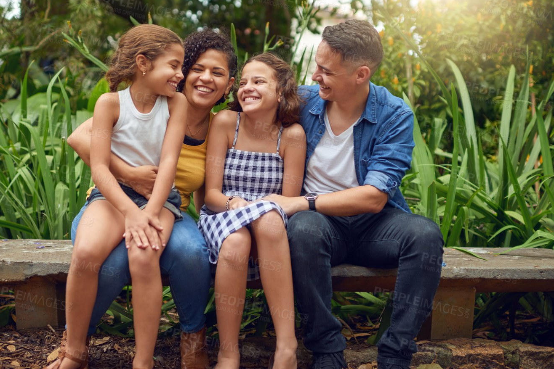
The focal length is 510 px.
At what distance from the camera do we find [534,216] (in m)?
2.24

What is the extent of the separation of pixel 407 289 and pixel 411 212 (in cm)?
41

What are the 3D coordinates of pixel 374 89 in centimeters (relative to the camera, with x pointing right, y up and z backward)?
(38, 37, -198)

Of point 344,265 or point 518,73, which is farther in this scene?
point 518,73

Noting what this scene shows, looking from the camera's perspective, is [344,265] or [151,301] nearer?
[151,301]

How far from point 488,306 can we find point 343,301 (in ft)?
1.97

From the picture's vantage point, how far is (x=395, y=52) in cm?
369

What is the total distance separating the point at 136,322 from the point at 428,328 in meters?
1.13

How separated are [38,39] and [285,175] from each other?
123 inches

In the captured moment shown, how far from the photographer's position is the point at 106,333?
2.02 metres

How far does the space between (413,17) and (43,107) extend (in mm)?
2591

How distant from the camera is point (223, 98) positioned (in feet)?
6.56

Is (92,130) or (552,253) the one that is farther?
(552,253)

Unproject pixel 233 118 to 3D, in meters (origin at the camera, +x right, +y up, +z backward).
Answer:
(-0.16, 0.25, -1.91)

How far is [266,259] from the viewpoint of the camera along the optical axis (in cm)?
165

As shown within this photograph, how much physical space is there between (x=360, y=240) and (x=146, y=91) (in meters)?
0.94

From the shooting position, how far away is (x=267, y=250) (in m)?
1.65

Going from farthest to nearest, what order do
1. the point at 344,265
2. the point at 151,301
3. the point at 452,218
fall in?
the point at 452,218 > the point at 344,265 > the point at 151,301

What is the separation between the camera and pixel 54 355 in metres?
1.79

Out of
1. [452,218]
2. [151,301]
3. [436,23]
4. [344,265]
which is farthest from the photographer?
[436,23]

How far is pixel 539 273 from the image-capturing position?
187 centimetres

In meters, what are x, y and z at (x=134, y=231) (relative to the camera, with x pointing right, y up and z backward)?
(-0.45, -0.15, -1.58)

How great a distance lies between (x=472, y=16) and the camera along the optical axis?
4054 mm
